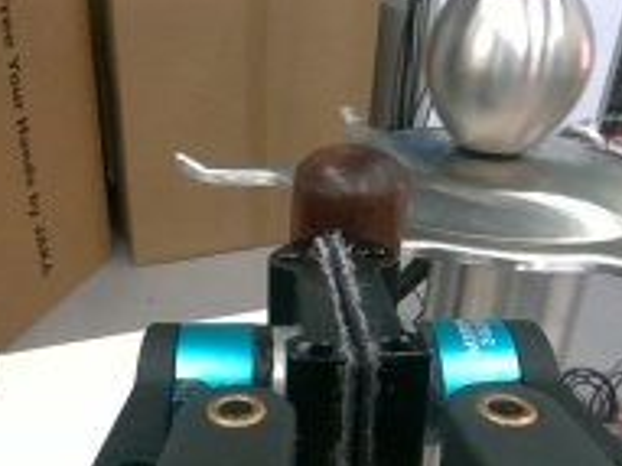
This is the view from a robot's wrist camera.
what's the real distance the surface at <200, 226> to the surface at <275, 451>
Say it as you would aloud.

Two hundred two centimetres

Find the real distance, not the image one, between the surface at <122, 154> and the surface at <252, 158>. Say it as you would aloud.

Thirty-seven centimetres

depth of the surface at <200, 226>
Say it as you would aloud.

Two hundred five centimetres

the surface at <122, 154> or the surface at <275, 451> nearer to camera

The surface at <275, 451>

The surface at <617, 1> is how far from the camera? Say it as you would aloud.

Two hundred thirty centimetres

